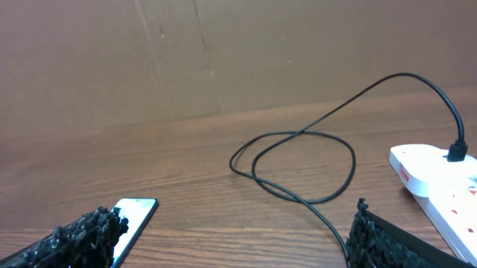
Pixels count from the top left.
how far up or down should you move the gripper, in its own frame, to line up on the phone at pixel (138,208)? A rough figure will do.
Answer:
It's 19cm down in the gripper's frame.
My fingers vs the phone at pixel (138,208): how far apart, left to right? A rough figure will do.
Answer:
Probably 15cm to the left.
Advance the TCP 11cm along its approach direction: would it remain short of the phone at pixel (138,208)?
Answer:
yes
